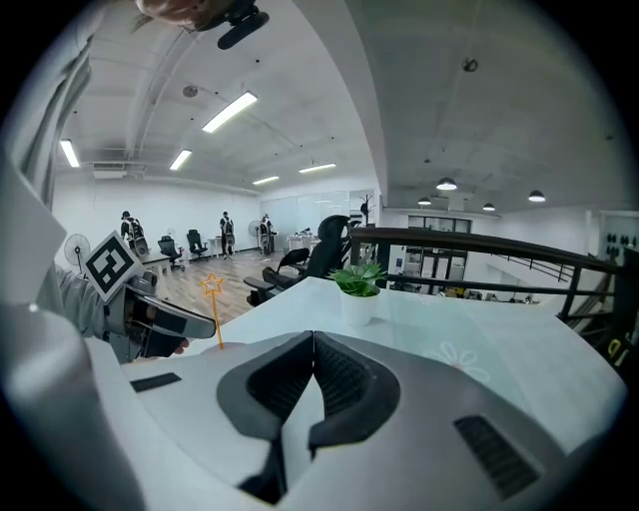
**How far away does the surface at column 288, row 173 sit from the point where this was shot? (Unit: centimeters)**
544.3 centimeters.

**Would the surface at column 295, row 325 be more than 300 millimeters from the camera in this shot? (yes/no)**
Yes.

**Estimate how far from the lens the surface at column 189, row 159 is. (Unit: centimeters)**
343.1 centimeters.

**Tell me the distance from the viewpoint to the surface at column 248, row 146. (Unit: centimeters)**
362.9 centimeters.

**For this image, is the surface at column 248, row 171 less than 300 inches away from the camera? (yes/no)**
Yes.

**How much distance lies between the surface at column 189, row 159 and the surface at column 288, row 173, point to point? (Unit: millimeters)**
3563 millimeters.

